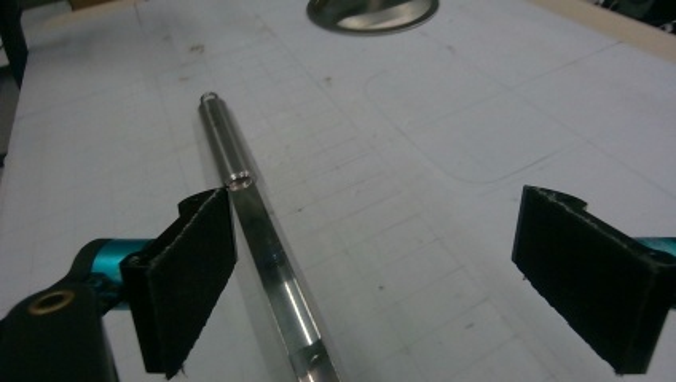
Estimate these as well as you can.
The depth of the spot at x=418, y=214 is 20 centimetres.
Given the spot at x=198, y=116 and the spot at x=434, y=242, the farther one from the lens is the spot at x=198, y=116.
Between the spot at x=434, y=242 and the spot at x=345, y=179, the distance is 7 centimetres.
Relative to the camera, the spot at x=635, y=105 sits at a depth of 25 centimetres.
As for the spot at x=440, y=136 and the spot at x=90, y=126, the farther away is the spot at x=90, y=126.
Measured in 3D, the distance from the spot at x=198, y=116 to the spot at x=440, y=136 is 19 centimetres.
Judging by eye, the spot at x=345, y=179 is 23 centimetres from the camera.
A string stretched from the spot at x=635, y=105 to the spot at x=418, y=214 would measure 19 centimetres.
